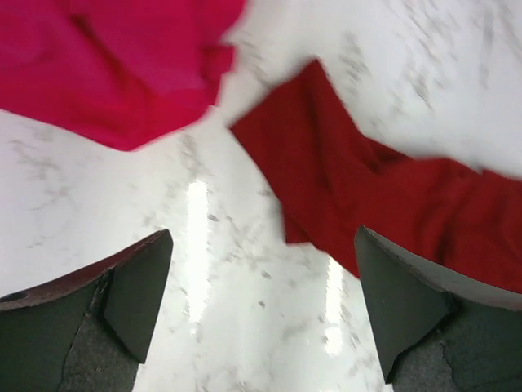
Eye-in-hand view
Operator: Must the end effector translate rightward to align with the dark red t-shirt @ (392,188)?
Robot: yes
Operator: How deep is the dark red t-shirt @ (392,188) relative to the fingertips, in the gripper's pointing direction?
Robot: About 13.5 cm.
